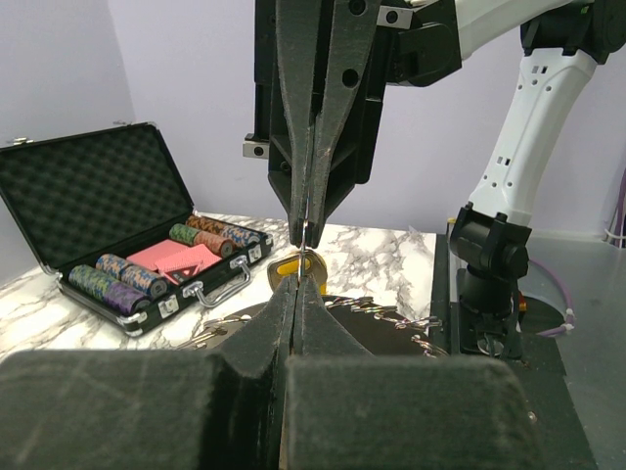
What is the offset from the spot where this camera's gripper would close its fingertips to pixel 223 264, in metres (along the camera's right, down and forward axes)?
(-0.142, 0.022, 0.468)

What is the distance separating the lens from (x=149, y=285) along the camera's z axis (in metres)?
0.56

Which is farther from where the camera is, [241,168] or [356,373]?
[241,168]

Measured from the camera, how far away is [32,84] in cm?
67.8

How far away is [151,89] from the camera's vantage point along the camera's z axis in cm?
87.1

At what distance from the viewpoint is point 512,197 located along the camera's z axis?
0.44 meters

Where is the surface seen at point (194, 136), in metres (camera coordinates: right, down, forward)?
(-0.284, -0.241, 0.893)

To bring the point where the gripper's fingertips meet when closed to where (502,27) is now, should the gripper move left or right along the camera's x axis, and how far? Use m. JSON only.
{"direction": "right", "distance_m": 0.172}

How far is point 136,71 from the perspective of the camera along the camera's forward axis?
86.1cm

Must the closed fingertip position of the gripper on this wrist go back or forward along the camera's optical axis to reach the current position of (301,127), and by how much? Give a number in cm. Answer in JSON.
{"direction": "forward", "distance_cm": 2.5}

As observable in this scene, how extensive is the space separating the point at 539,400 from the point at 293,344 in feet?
1.38

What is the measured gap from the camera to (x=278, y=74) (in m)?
0.19

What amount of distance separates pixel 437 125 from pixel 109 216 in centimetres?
63.9

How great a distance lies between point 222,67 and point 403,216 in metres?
0.50

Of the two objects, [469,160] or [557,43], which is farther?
[469,160]

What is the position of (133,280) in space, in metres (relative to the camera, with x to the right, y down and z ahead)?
(-0.274, 0.061, 0.574)

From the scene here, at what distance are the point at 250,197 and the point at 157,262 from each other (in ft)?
1.07

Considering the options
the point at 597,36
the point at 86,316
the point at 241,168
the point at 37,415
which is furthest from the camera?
the point at 241,168

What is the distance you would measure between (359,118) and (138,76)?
843 mm

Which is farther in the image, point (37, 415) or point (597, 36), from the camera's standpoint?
point (597, 36)

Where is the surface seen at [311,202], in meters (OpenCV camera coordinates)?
(-0.002, -0.016, 0.167)

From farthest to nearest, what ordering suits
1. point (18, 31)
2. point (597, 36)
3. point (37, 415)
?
point (18, 31) > point (597, 36) > point (37, 415)

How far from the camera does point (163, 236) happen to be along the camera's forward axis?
744mm

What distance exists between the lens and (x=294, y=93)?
6.95 inches

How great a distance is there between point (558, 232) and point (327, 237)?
452 mm

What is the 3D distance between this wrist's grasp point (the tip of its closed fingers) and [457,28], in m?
0.27

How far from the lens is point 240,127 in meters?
0.85
